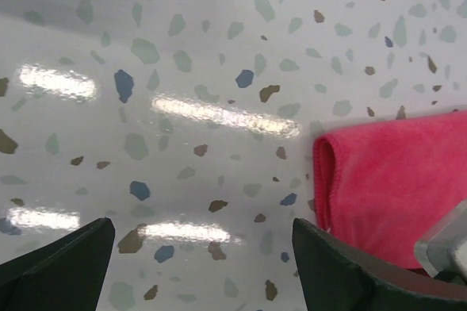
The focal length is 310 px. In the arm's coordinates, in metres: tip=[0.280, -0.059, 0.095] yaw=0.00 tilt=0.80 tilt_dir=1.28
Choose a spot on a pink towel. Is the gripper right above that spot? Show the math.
Pink towel: at (390, 178)
Going straight down, the gripper lands at: (174, 196)
Error right in the image ≈ 0.190 m
Error up in the image ≈ 0.009 m
Image right, in the arm's axes = (cos(yaw), sin(yaw)) = (cos(0.00), sin(0.00)) = (1.000, 0.000)
Image up, in the arm's axes = (-sin(yaw), cos(yaw)) = (0.000, 1.000)
Move = error right · image right + error up · image up = 0.190 · (1.000, 0.000) + 0.009 · (0.000, 1.000) = (0.190, 0.009) m
Goal = tip + move = (0.280, -0.059) + (0.190, 0.009) = (0.470, -0.050) m
Length of the move = √(0.190² + 0.009²) = 0.190 m
Lined up (within 0.02 m)? 0.190 ≥ 0.02, so no
